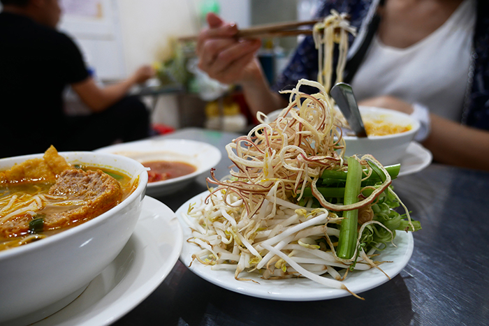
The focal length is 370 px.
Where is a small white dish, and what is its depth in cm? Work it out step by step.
Pixel: (297, 283)
Opposite edges: (181, 260), (395, 275)
Span in pixels = sqrt((395 - 181)**2 + (275 - 260)**2) = 215 px
True span ~ 16.2 cm
Depth = focal length * true span / span in pixels = 370 * 16.2 / 215 = 27.9 cm
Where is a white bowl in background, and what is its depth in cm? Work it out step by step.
Pixel: (170, 154)
Opposite edges: (96, 150), (216, 164)
Span in pixels = sqrt((216 - 96)**2 + (164 - 150)**2) = 121 px
True span ~ 18.9 cm
Depth = focal length * true span / span in pixels = 370 * 18.9 / 121 = 57.8 cm
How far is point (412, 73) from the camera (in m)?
0.808
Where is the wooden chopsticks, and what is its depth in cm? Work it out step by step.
Pixel: (270, 30)
Opposite edges: (178, 38), (322, 20)
Span in pixels = sqrt((322 - 178)**2 + (38 - 20)**2) = 145 px
True span ~ 21.6 cm
Depth = focal length * true span / span in pixels = 370 * 21.6 / 145 = 55.1 cm
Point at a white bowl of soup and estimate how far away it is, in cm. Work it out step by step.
Pixel: (383, 135)
Opposite edges: (345, 145), (419, 125)
Span in pixels = sqrt((419 - 345)**2 + (145 - 125)**2) = 77 px
True span ~ 9.7 cm
Depth = focal length * true span / span in pixels = 370 * 9.7 / 77 = 46.6 cm
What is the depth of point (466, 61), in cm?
77.8
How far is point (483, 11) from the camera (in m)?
0.733
